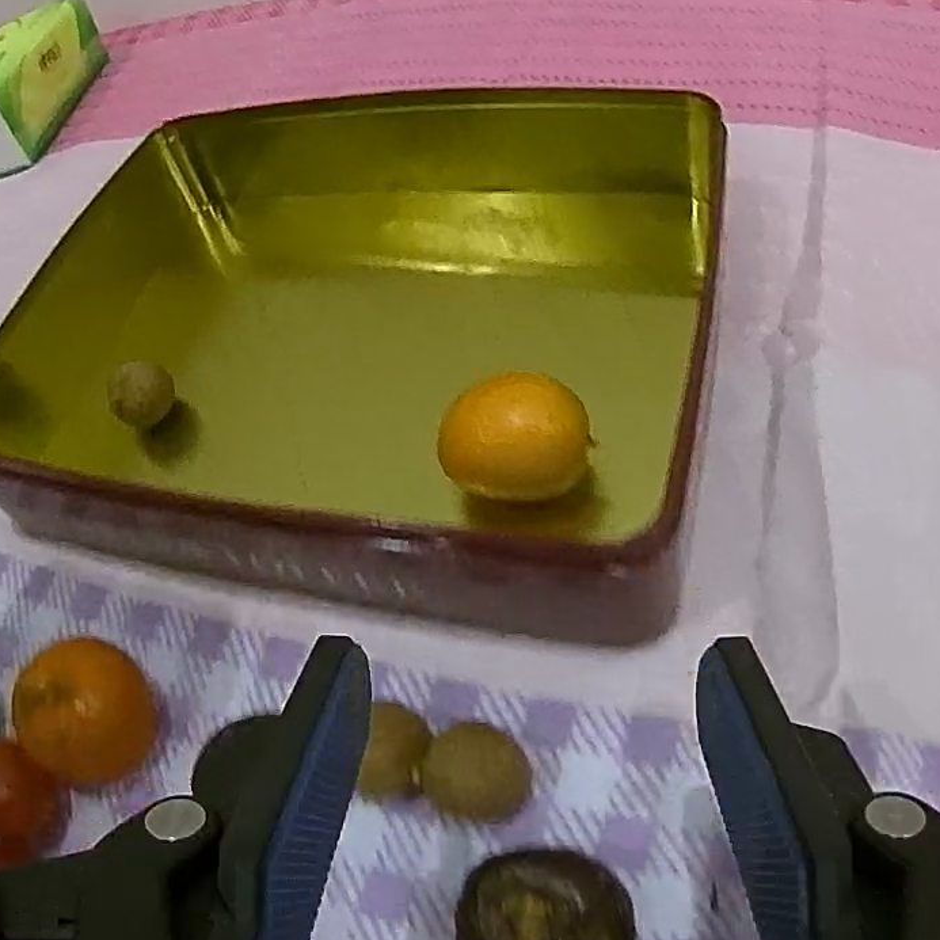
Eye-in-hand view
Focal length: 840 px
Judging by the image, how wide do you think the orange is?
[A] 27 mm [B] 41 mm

B

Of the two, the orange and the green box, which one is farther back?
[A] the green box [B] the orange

A

